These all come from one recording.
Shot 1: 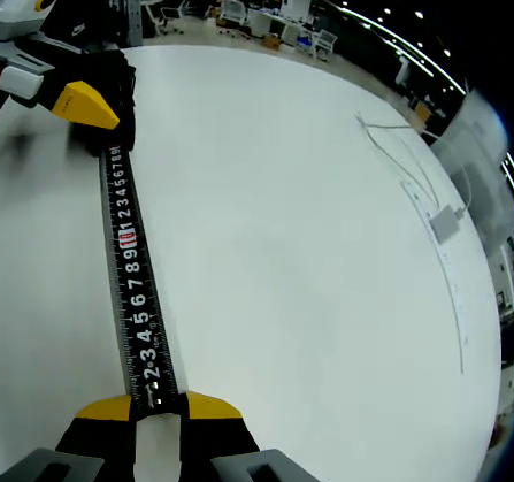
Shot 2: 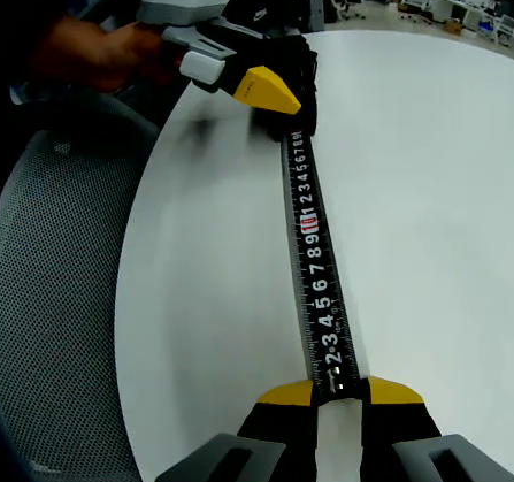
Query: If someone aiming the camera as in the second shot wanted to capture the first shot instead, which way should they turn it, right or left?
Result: right
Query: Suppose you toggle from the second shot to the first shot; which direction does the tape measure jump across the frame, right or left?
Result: left
